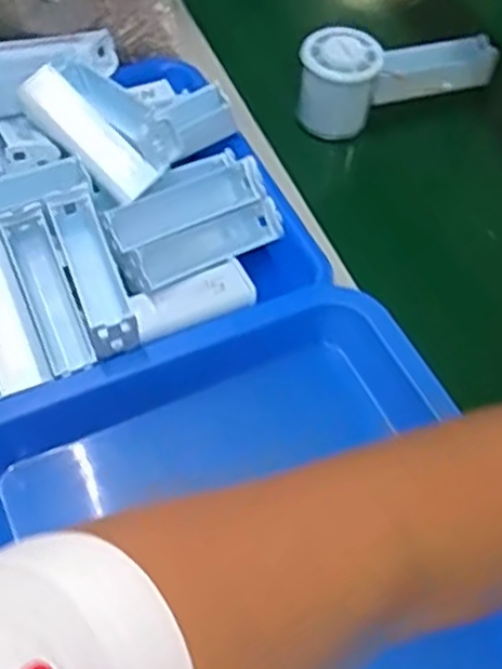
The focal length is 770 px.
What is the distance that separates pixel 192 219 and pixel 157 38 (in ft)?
0.649

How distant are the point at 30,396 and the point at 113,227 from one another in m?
0.108

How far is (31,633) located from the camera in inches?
6.78

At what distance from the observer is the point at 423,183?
0.616 m

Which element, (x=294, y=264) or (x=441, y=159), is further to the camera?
(x=441, y=159)

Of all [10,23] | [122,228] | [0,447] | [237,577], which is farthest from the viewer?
[10,23]

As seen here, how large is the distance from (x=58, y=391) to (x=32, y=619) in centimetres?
25.1

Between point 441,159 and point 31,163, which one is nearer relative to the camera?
point 31,163

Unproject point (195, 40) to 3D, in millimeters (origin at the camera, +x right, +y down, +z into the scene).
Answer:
(-45, -238, 639)

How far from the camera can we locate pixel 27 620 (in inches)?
6.86

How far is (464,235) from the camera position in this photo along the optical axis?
2.055 ft

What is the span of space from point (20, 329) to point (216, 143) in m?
0.191

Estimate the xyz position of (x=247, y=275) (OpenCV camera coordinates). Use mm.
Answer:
(-2, -36, 473)

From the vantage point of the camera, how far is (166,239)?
0.466 m

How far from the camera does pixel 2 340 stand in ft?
1.427

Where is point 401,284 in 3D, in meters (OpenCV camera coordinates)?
(0.123, -0.040, 0.637)

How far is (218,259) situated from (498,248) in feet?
0.880

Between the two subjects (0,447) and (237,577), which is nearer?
(237,577)

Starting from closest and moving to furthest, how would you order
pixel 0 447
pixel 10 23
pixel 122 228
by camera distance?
pixel 0 447 < pixel 122 228 < pixel 10 23

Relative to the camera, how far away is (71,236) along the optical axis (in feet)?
1.527

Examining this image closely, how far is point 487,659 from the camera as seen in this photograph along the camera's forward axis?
0.394 metres

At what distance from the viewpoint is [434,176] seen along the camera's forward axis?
625 mm

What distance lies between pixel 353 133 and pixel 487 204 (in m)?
0.127
